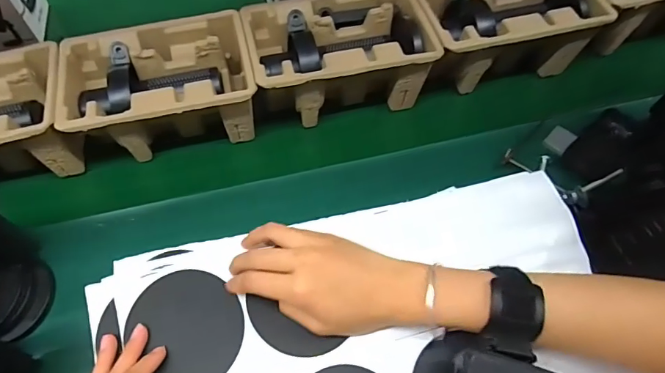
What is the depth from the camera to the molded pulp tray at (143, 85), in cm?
55.6
